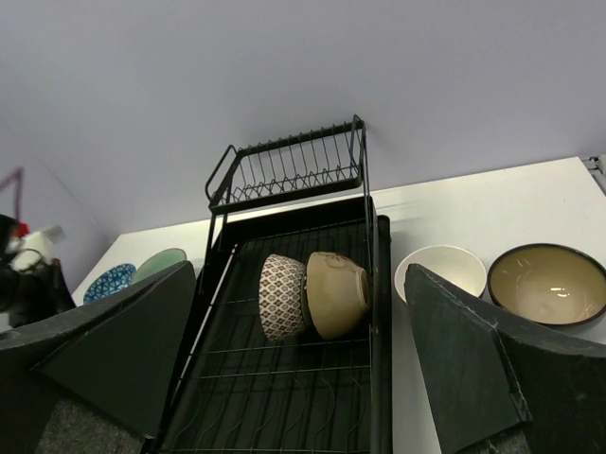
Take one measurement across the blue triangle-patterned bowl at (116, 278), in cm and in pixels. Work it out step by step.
Real span ≈ 10.9 cm
Opposite edges: (85, 292), (135, 270)
Apparent span = √((135 − 85)² + (292 − 270)²) = 55 px
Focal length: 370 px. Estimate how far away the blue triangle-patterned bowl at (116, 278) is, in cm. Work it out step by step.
Depth = focal length × real span ÷ apparent span = 370 × 10.9 ÷ 55 = 73.3 cm
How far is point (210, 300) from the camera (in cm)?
61.1
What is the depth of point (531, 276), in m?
0.465
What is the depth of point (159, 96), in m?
0.737
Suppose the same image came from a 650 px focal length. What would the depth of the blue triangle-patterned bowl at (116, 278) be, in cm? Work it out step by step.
Depth = focal length × real span ÷ apparent span = 650 × 10.9 ÷ 55 = 128.8 cm
